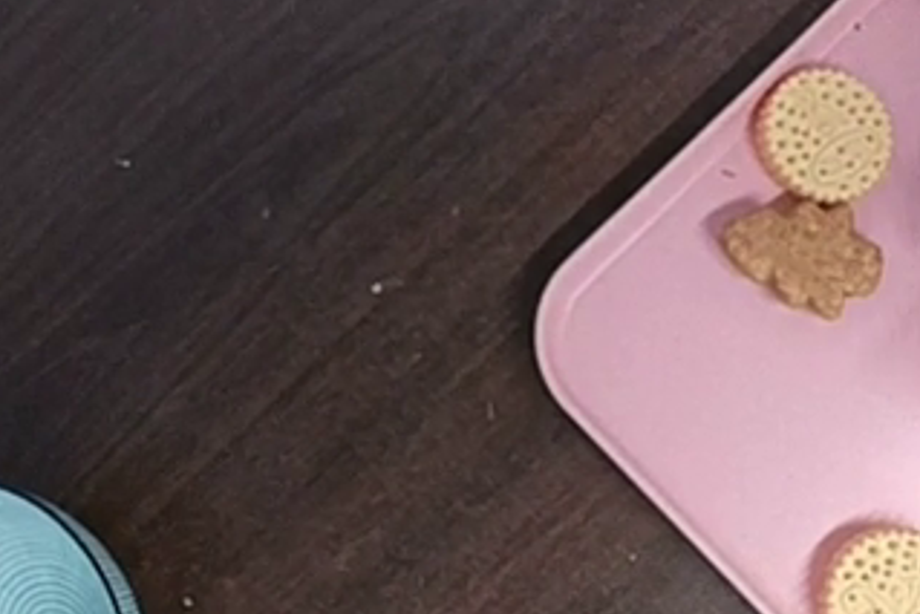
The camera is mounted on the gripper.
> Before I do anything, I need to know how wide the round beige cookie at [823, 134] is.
roughly 48 millimeters
